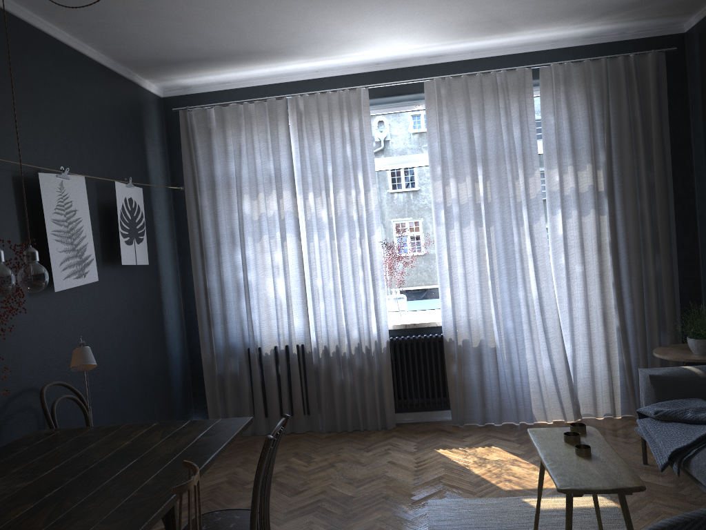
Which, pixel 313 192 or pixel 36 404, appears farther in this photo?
pixel 313 192

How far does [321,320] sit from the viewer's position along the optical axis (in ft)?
16.5

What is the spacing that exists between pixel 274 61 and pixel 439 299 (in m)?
2.38

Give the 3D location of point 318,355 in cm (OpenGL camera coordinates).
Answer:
(-29, -66, -501)

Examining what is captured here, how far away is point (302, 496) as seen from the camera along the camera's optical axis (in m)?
3.77

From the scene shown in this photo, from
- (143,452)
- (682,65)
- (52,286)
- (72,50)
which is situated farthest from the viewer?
(682,65)

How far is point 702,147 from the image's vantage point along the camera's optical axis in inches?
183

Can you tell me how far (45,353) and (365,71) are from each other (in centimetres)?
325

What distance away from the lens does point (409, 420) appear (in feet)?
16.9

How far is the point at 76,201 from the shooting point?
3.68 meters

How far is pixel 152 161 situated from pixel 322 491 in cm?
294

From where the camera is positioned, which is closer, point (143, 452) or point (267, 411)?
point (143, 452)

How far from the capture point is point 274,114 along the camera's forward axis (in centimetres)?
498

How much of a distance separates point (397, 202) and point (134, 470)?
3.50 m

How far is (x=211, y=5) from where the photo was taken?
362 centimetres

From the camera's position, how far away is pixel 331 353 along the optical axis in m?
5.00

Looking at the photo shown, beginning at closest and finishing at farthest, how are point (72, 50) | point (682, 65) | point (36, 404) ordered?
point (36, 404)
point (72, 50)
point (682, 65)

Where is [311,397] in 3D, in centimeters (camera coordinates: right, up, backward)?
(-35, -102, -508)

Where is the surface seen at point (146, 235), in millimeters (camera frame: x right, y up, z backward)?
(-1615, 306, -4780)

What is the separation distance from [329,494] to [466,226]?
2.29 m

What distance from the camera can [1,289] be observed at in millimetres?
2076

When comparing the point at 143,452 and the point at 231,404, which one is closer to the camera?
the point at 143,452

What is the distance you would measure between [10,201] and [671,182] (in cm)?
452
